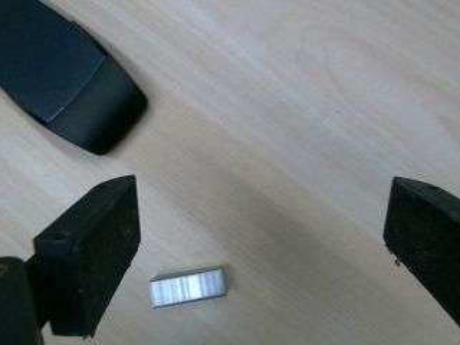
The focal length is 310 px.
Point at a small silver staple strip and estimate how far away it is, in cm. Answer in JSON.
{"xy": [197, 285], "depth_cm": 14.0}
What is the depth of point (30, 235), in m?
0.158
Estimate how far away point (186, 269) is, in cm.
15.1
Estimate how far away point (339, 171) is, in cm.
15.3
